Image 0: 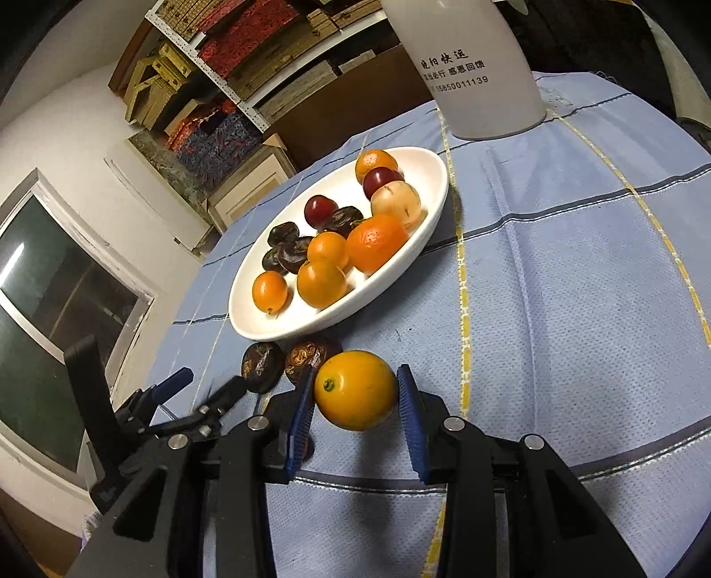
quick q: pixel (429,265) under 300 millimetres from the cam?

Yes.

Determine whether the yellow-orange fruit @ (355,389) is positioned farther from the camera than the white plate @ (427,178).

No.

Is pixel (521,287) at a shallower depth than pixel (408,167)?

Yes.

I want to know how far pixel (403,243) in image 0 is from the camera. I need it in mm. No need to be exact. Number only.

175

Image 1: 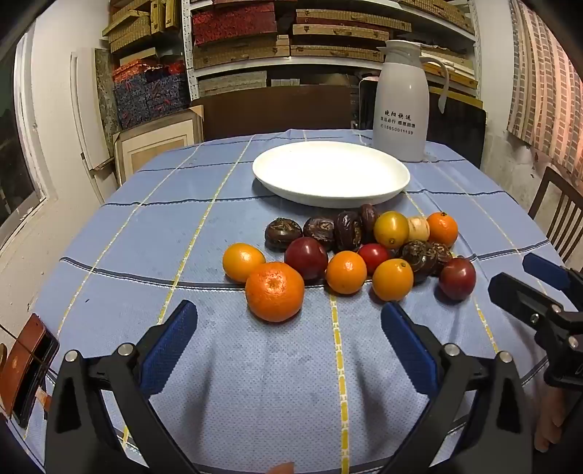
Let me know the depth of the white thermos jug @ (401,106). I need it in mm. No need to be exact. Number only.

376

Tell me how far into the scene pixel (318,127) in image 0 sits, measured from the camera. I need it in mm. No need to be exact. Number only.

967

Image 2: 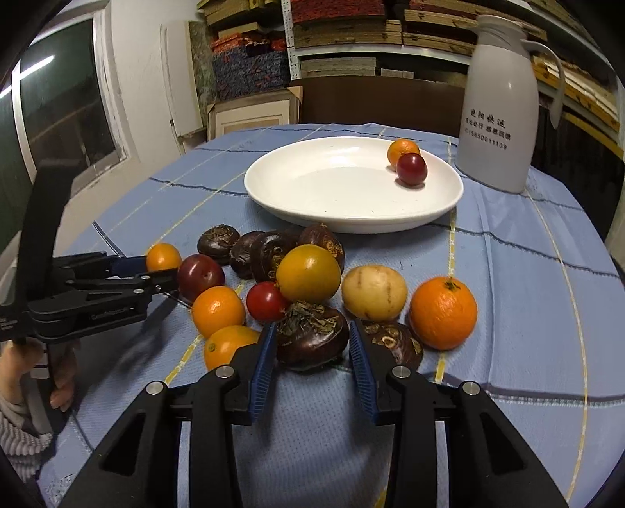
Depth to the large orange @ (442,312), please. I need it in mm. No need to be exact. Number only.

118

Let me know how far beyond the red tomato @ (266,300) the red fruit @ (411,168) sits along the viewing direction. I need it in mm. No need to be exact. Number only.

103

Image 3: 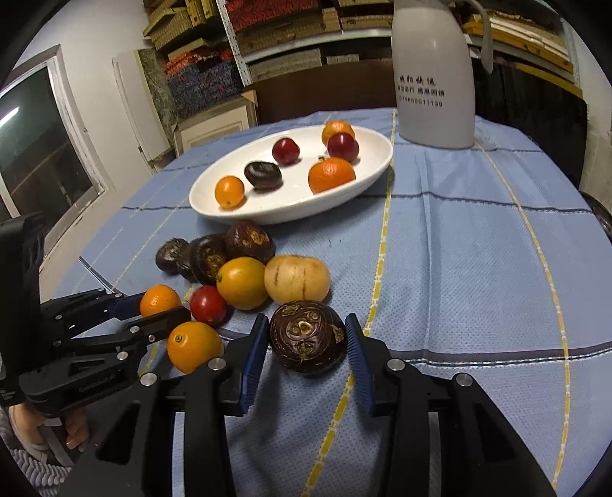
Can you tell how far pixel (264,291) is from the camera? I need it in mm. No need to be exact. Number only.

155

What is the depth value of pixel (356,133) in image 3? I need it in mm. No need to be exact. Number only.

300

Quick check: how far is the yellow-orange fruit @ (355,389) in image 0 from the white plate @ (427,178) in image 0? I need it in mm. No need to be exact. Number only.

201

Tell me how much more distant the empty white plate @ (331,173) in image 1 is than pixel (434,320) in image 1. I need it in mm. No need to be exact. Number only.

220

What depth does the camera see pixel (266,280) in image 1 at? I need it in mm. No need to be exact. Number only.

160

